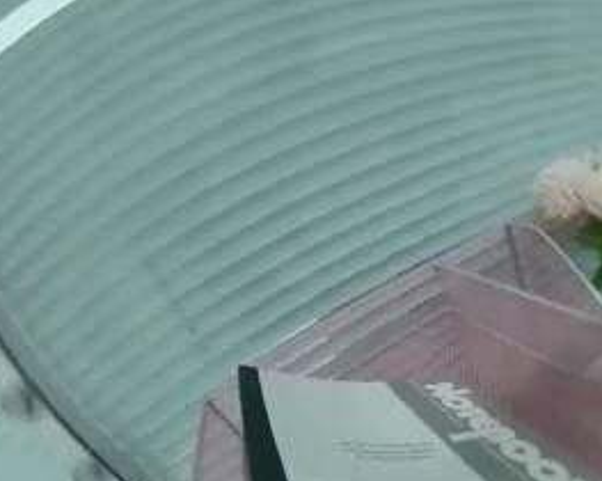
### Can you tell how far pixel (x=280, y=81) is from the camera?
roughly 0.314 metres

### how far apart pixel (x=406, y=154) and pixel (x=511, y=271)
roughly 0.154 metres

### How far from the camera would you say pixel (x=303, y=227) is?
roughly 0.328 metres

